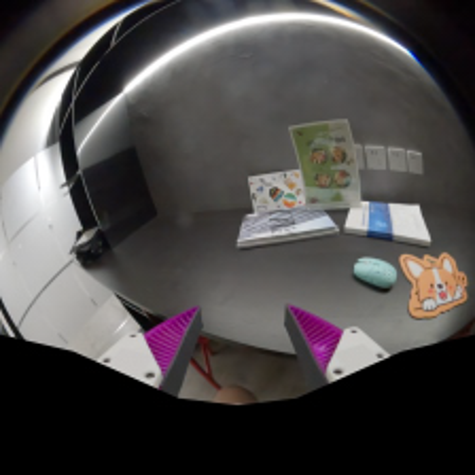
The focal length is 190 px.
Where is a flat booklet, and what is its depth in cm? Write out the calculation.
Position in the image: (285, 225)
Opposite edges: (240, 231), (331, 218)
Span in pixels = sqrt((331 - 240)^2 + (231 - 218)^2) = 92 px
Actual span: about 30.0 cm
Distance = focal length * actual span / span in pixels = 190 * 30.0 / 92 = 62.0 cm
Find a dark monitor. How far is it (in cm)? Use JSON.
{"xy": [111, 187], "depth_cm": 82.1}
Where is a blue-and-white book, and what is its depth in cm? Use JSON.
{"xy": [389, 221], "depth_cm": 41.7}
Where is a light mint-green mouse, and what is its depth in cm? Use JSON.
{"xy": [374, 272], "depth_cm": 28.1}
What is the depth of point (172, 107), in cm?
72.3
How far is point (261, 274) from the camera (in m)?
0.420
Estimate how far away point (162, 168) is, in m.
0.934
